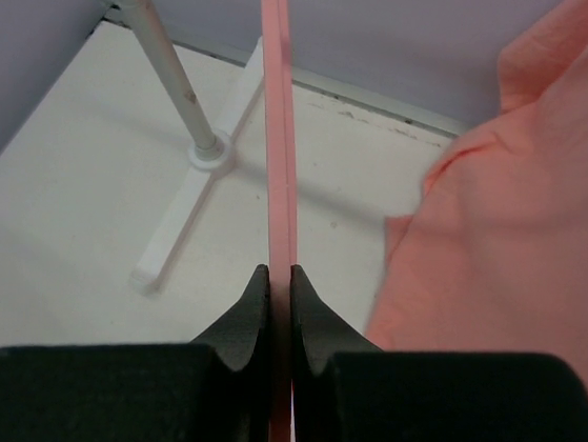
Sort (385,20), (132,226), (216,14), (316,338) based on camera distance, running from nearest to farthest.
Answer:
(316,338) < (385,20) < (132,226) < (216,14)

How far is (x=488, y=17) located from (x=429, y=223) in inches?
8.15

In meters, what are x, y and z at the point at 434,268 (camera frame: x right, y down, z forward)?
(0.140, 0.048, 0.414)

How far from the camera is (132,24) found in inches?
12.09

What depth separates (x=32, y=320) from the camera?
48.3 centimetres

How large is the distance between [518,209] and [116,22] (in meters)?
0.631

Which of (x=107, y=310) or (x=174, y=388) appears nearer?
(x=174, y=388)

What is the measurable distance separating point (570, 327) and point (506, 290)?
0.247ft

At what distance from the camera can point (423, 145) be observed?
51.1 centimetres

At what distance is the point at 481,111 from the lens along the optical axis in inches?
19.41

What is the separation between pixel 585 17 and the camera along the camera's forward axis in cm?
33.3

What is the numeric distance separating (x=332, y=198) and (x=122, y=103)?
1.087 feet

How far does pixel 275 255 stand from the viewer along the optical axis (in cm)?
12.9

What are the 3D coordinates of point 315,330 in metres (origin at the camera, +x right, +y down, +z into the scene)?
(0.005, 0.024, 0.090)

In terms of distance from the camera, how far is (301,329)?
0.091 meters

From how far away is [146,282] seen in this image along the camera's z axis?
1.524 feet

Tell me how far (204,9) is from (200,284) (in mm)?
379

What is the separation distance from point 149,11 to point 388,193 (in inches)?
12.49

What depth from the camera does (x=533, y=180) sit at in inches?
14.38

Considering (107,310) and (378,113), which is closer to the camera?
(107,310)

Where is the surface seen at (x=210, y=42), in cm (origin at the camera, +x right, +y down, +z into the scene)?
(-12.3, -26.4, 60.5)

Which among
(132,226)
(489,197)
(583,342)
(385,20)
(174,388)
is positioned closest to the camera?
(174,388)

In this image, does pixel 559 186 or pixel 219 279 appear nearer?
pixel 559 186
